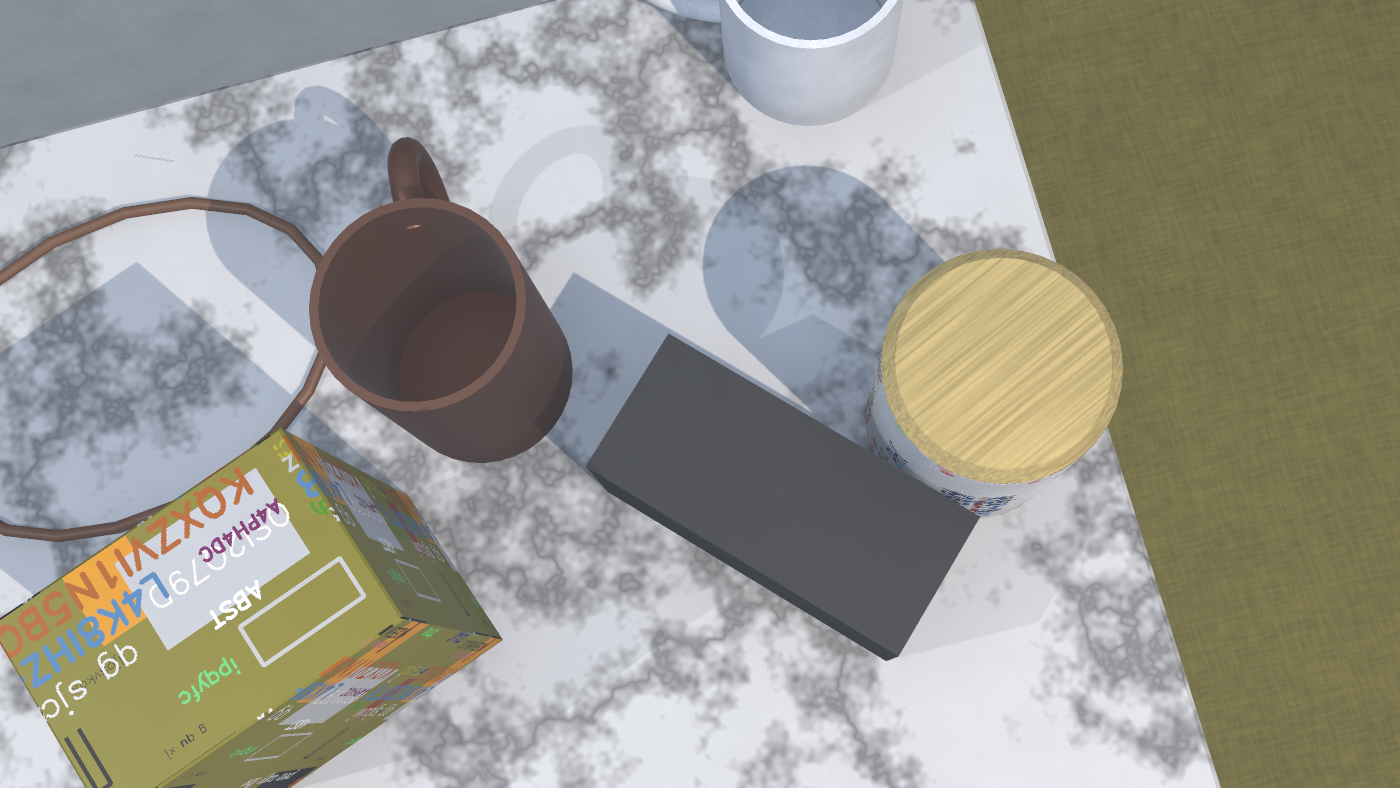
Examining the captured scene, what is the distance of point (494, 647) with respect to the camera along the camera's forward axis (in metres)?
0.607

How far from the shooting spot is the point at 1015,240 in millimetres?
625

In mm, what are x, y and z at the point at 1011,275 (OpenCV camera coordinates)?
(96, -37, 510)

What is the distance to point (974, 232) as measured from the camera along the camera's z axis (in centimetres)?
62.6

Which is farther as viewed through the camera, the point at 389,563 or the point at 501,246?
the point at 501,246

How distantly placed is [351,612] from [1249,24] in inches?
55.02

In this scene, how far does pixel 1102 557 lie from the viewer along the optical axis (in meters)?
0.602

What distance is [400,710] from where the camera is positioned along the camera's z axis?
60.2 cm

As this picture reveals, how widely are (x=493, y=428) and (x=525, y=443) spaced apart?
0.153 feet

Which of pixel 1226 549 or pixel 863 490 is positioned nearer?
pixel 863 490

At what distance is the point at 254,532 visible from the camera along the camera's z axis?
457 mm

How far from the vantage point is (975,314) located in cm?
50.9

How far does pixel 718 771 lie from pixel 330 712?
15.2 cm

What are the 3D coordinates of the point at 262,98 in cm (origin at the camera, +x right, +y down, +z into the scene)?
(-17.3, -11.7, 65.1)

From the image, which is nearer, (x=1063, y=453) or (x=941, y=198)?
(x=1063, y=453)

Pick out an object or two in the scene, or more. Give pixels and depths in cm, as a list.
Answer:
- mug (439, 321): 62.7 cm
- can (994, 378): 50.5 cm

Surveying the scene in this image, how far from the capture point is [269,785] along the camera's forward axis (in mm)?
564

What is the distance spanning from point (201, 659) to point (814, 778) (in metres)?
0.236
